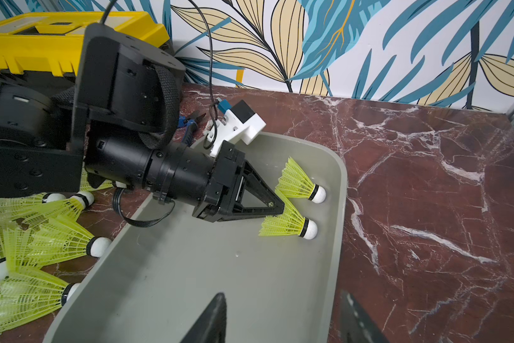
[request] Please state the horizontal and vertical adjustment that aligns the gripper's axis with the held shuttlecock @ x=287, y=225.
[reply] Right: 0.6 cm, down: 8.9 cm.
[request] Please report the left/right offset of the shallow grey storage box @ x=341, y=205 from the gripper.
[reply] Right: 7.3 cm.
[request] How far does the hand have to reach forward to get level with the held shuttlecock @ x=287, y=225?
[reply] 16.9 cm.
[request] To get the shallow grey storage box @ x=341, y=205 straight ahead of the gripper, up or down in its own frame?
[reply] Down.
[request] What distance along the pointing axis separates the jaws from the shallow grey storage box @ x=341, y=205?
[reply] 16.7 cm.
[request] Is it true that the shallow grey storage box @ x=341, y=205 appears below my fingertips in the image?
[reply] No.
